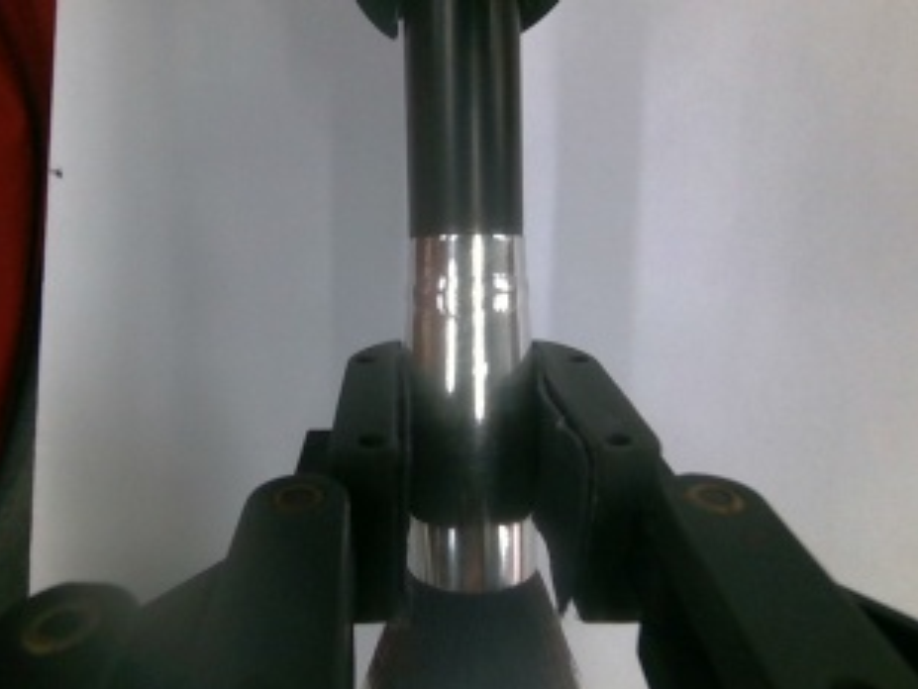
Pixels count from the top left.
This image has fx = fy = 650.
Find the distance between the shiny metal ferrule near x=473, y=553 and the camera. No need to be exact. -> 0.09 meters
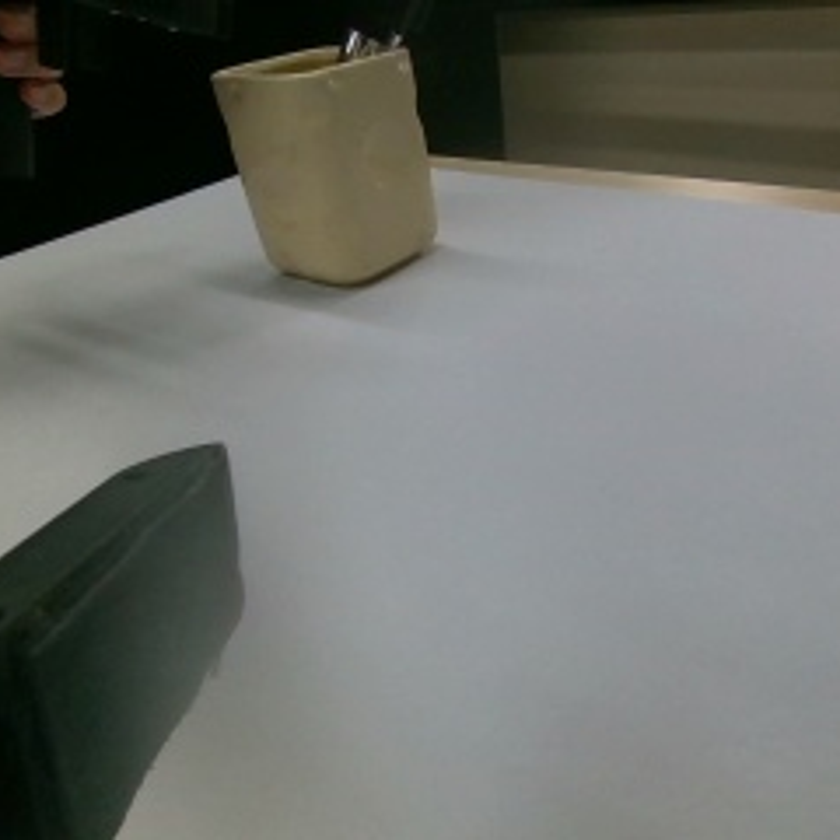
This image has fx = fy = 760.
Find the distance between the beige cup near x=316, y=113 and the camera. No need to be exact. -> 0.36 meters
